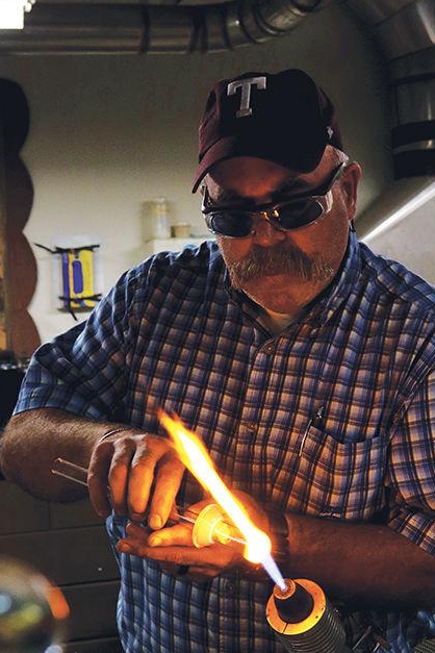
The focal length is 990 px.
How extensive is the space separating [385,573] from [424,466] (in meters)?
0.19

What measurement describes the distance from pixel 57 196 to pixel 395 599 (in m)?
3.56

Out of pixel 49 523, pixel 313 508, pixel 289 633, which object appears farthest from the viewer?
pixel 49 523

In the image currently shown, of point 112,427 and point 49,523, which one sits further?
point 49,523

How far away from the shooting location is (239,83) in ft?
5.83

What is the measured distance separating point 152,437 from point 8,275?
11.1 ft

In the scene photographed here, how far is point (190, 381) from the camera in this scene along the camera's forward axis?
1.90 meters

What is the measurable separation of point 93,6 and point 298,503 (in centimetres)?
318

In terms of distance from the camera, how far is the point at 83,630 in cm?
403

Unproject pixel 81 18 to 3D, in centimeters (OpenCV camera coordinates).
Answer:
(-59, -134, 432)

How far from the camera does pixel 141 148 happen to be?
5001 mm

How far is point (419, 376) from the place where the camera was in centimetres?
170

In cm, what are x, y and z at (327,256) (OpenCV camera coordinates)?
(19, -12, 176)

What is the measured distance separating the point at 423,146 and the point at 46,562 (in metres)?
2.68

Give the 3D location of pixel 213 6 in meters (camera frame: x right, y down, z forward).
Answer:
(-0.02, -1.47, 4.58)

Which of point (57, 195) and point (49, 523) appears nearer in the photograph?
point (49, 523)

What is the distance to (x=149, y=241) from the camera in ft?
16.3

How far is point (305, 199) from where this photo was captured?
168cm

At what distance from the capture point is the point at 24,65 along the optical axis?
15.7 ft

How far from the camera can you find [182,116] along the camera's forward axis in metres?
5.06

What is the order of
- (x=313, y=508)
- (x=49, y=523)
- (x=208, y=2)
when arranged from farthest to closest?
(x=208, y=2) > (x=49, y=523) > (x=313, y=508)

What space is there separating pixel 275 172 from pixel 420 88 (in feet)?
11.4

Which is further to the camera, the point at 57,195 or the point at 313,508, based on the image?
the point at 57,195
